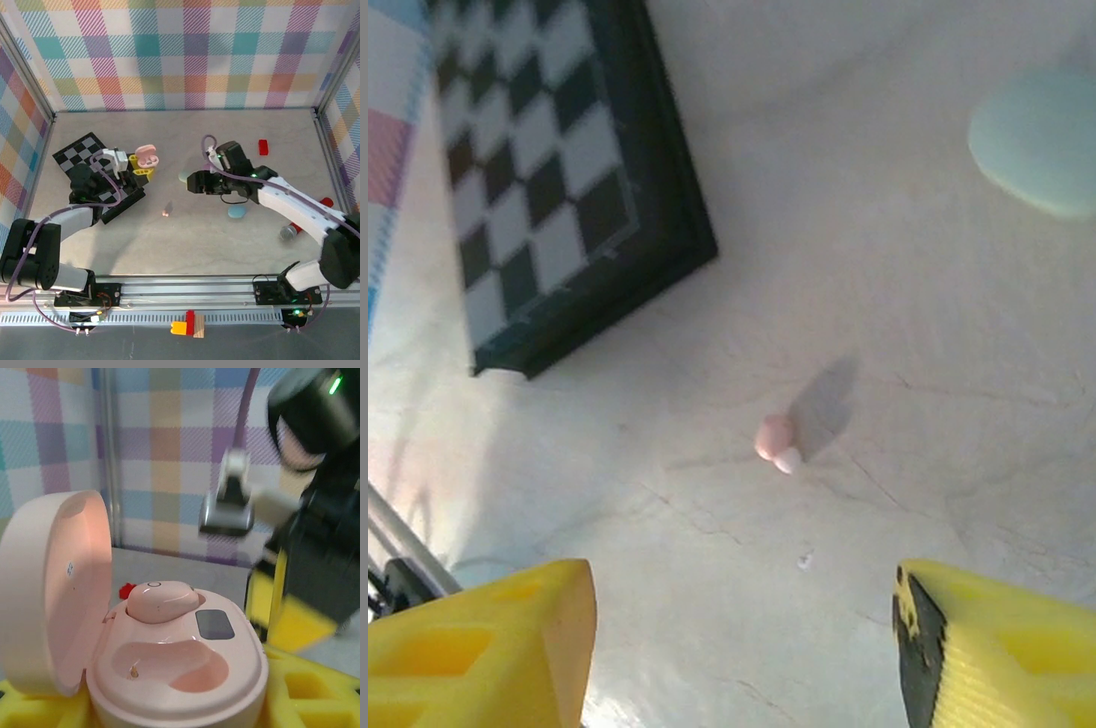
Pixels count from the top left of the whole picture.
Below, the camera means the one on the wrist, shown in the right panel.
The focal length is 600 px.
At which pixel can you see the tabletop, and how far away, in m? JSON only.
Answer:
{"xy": [984, 396], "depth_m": 0.230}

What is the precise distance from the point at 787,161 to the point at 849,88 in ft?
0.142

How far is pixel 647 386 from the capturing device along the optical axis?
0.341 meters

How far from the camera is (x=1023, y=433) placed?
220 millimetres

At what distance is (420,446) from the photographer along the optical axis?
0.499 m

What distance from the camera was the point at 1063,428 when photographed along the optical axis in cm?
21.2

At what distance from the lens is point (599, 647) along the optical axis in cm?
34.8

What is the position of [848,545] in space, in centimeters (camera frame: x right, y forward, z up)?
(5.1, 25.8, -7.9)

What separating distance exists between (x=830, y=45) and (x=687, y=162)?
0.094 m

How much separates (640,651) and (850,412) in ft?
0.604

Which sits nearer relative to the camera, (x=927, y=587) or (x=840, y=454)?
(x=927, y=587)

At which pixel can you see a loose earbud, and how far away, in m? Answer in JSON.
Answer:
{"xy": [777, 443], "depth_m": 0.271}

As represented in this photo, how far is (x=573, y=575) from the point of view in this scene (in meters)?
0.083

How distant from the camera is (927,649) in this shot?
7.7cm

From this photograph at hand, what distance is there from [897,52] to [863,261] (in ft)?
0.310

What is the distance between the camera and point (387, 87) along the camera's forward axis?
58.4cm

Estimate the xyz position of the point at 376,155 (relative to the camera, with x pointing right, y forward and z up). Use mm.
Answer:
(-357, 594, 209)

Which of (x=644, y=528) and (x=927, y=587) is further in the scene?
(x=644, y=528)

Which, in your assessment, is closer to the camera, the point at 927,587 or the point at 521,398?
the point at 927,587
